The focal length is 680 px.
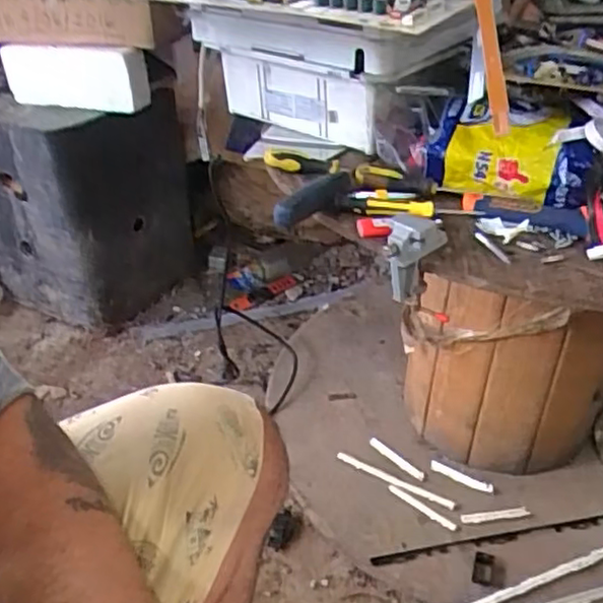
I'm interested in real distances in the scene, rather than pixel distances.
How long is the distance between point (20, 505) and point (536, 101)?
0.595 meters

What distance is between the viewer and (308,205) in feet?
2.165

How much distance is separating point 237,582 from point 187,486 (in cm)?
10.6

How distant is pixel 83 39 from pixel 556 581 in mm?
1076

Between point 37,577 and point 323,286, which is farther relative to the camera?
point 323,286

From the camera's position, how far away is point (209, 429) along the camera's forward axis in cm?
43.5

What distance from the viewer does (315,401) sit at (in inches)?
44.27

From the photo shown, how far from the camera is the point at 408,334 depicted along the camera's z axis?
39.50 inches

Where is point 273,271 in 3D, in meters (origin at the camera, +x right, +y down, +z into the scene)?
(-0.061, -0.065, 1.490)

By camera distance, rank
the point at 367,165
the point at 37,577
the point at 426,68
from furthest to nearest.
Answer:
1. the point at 426,68
2. the point at 367,165
3. the point at 37,577

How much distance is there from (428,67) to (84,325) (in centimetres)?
82.2

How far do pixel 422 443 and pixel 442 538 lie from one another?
0.164 m

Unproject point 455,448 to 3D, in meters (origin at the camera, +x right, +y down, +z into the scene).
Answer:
(0.230, 0.219, 1.019)

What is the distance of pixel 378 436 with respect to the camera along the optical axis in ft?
3.469

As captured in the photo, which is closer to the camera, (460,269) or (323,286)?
(460,269)

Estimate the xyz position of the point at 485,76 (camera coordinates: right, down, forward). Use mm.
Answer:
(171, -209, 632)

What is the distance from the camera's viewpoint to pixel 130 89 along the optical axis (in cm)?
112.8

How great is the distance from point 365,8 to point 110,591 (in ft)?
1.781

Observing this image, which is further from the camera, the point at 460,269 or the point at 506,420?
the point at 506,420

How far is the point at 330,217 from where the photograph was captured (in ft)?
2.184

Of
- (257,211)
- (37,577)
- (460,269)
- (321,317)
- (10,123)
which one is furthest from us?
(257,211)

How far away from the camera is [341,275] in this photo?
4.922 feet

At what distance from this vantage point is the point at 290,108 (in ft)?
2.728
